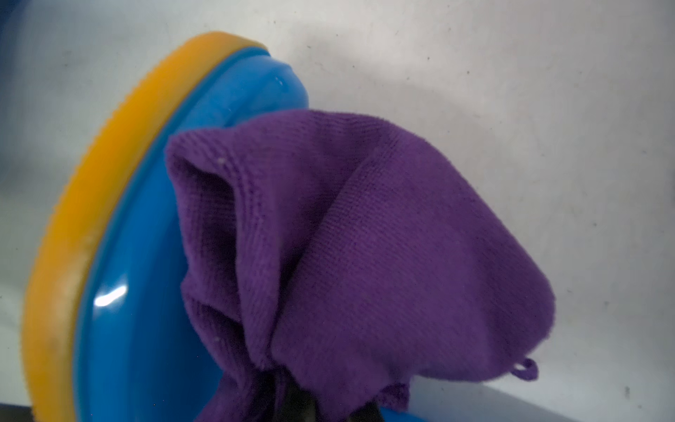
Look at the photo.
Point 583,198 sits 4 inches from the camera.
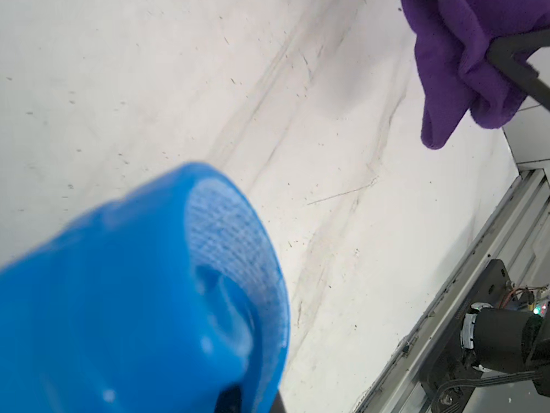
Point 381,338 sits 15 inches from the camera.
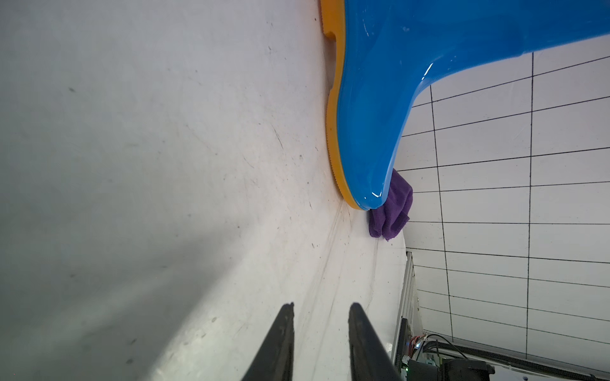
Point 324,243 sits 8 inches from the camera.
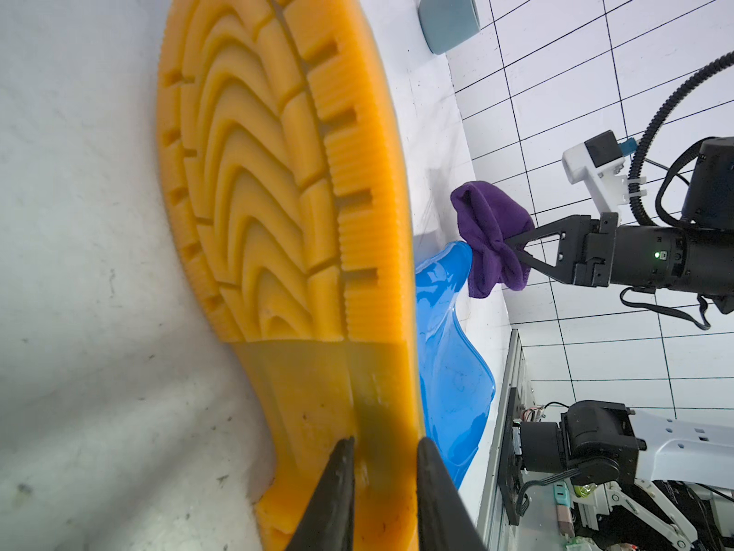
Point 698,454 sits 13 inches from the camera.
